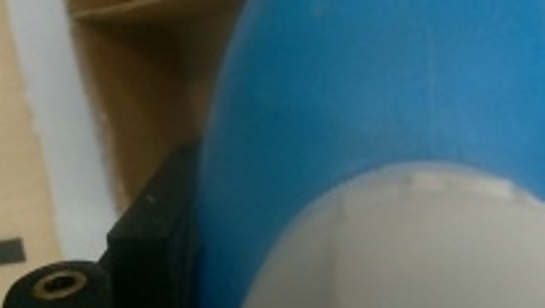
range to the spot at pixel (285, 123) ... 0.074 metres
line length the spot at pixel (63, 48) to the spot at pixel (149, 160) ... 0.179 metres
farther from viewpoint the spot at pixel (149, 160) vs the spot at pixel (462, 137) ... The spot at pixel (149, 160)
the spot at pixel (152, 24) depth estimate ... 0.365 metres
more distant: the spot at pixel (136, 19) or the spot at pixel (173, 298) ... The spot at pixel (136, 19)
